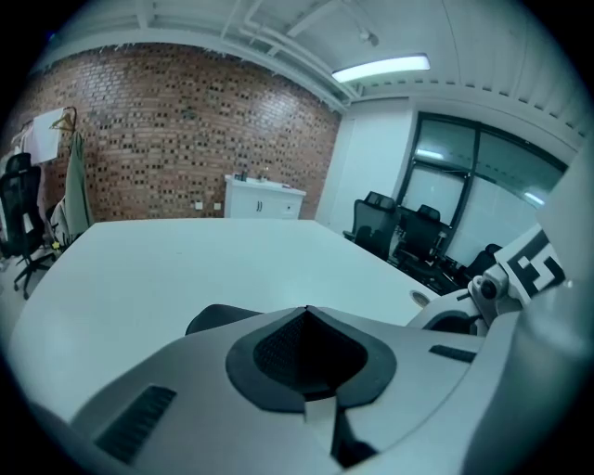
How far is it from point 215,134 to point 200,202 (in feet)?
2.801

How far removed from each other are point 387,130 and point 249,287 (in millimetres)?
2513

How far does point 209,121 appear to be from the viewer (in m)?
1.163

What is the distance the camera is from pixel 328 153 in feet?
7.685

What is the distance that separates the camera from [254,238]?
345 mm

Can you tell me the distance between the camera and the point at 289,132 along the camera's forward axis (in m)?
1.779

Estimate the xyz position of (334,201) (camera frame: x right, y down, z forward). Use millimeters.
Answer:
(570, -649, 2453)

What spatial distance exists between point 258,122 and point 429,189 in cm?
251.0

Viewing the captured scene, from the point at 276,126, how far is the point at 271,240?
2036 millimetres

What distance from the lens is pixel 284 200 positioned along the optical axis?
175.2cm

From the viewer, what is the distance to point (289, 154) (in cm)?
195.1

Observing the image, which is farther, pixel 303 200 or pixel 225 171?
pixel 303 200

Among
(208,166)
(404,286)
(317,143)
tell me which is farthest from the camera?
(317,143)

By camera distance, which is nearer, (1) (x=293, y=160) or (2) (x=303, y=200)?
(1) (x=293, y=160)

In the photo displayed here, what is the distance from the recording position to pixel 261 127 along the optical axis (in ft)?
5.055

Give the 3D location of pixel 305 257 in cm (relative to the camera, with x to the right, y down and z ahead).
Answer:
(0.7, 4.6, 32.3)

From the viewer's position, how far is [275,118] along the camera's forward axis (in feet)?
5.150
